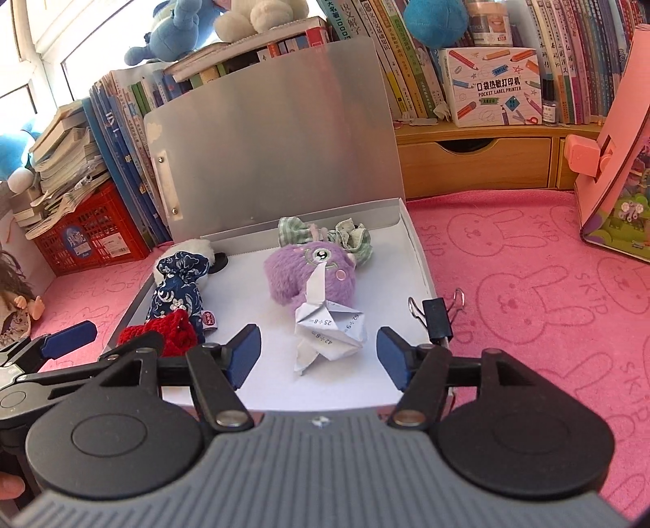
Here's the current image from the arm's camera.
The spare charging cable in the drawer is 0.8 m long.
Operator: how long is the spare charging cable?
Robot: 0.8 m
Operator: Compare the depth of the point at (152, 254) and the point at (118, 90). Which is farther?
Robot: The point at (152, 254)
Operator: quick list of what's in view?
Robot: Books, plush toys, white box, folded paper, binder clip, red basket, gripper
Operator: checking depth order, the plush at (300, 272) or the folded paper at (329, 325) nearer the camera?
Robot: The folded paper
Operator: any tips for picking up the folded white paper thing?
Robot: Grip it lightly by a firm folded part so it doesn't crush or tear.
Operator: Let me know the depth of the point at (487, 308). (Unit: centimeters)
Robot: 21.6 cm
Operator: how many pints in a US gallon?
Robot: 8 pints
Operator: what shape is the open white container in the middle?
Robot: It's a shallow rectangular box with its lid standing open.
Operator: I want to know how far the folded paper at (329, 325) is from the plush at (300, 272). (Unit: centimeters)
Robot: 6.1 cm
